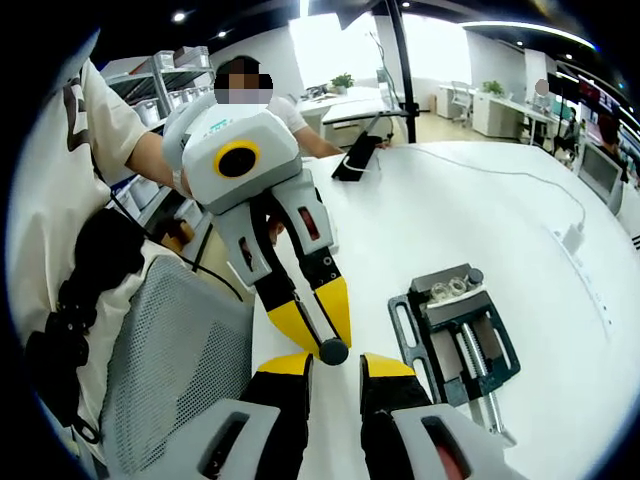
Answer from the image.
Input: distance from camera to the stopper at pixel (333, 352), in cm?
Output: It's 12cm away.
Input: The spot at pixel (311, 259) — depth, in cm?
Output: I'd say 14cm.
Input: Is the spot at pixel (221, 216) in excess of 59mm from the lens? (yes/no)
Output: yes
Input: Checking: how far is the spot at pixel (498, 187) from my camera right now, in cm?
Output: It's 38cm away.
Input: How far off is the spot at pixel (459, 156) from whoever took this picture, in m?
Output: Estimated at 0.50m.
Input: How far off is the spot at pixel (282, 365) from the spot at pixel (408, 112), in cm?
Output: Looks like 91cm.
